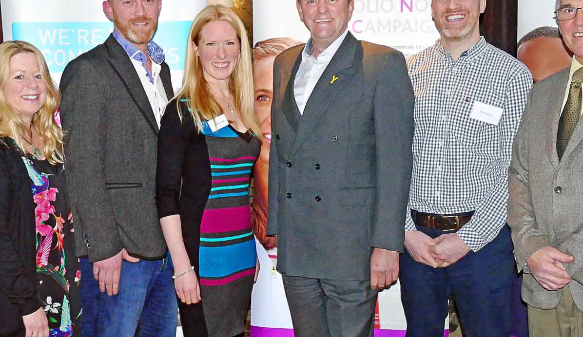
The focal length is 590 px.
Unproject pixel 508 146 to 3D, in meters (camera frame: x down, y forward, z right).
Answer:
(-0.09, 2.44, 0.92)

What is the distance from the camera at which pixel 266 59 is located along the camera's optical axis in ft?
10.5

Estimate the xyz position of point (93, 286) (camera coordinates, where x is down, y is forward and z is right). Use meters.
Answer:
(0.51, 2.61, -0.86)

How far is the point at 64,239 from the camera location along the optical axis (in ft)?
7.98

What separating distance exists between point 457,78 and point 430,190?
0.50m

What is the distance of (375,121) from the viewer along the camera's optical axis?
2.29 metres

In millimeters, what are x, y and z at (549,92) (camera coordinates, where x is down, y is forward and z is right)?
(-303, 2277, 1024)

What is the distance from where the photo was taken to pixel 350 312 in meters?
2.38

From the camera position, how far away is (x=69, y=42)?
124 inches

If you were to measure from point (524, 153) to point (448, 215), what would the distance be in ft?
1.33

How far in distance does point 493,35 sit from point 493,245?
211 centimetres

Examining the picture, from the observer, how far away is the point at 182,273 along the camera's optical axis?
2.38 meters

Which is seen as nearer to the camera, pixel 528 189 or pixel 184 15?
pixel 528 189

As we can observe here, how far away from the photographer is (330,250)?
7.75 ft

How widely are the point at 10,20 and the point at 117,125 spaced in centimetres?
116

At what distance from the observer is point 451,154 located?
2.44 meters

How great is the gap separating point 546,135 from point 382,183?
2.15ft

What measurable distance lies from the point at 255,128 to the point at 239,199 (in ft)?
1.04

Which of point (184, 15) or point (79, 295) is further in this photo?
point (184, 15)

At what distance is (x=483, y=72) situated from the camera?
8.07 feet

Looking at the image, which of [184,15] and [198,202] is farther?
[184,15]
